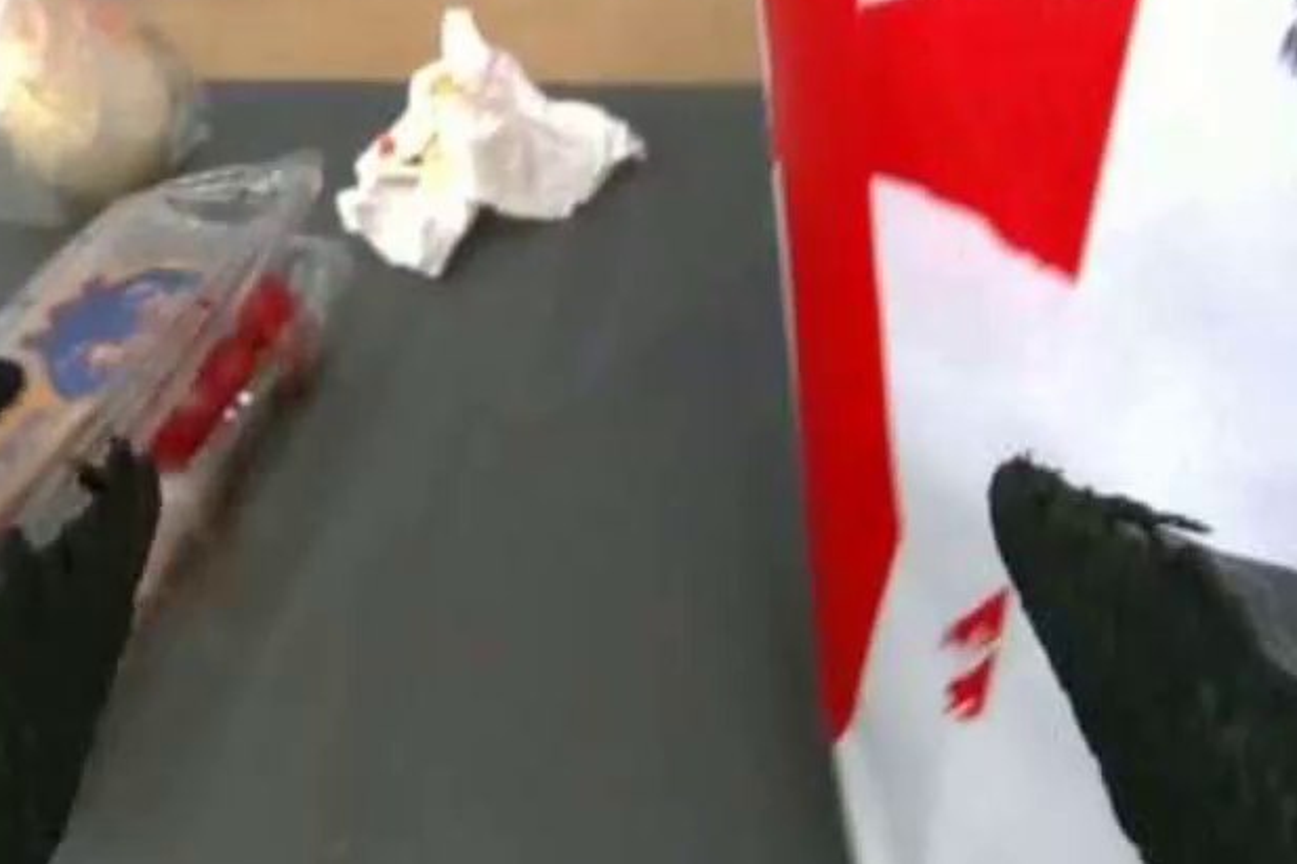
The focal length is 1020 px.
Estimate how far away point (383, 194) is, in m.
0.440
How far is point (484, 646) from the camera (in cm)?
29.7
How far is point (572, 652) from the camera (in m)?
0.293
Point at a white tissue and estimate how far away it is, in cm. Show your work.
Pixel: (478, 139)
Endpoints: (414, 268), (538, 91)
Apparent size = sqrt((538 - 414)^2 + (268 - 91)^2) = 216 px
Physical size: about 9.6 cm
Depth = focal length * physical size / apparent size = 1020 * 9.6 / 216 = 45.3 cm
